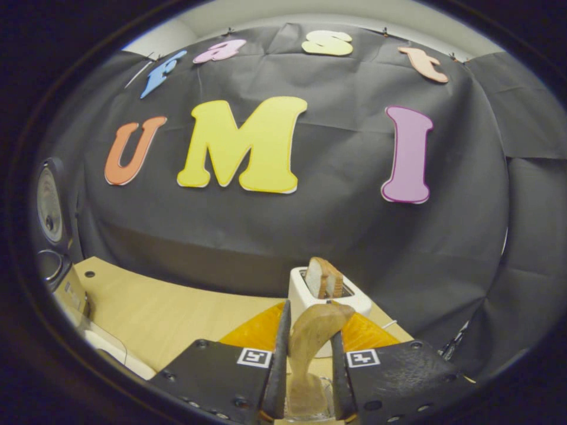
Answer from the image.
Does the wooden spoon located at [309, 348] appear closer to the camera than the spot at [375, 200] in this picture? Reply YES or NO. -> YES
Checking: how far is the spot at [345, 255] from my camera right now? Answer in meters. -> 0.483 meters
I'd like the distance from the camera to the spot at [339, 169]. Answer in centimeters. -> 46.2 centimeters
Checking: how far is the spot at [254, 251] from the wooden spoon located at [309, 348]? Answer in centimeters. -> 41.3 centimeters
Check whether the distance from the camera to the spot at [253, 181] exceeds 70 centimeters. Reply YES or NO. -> NO
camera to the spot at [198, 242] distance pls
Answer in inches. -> 19.8 inches
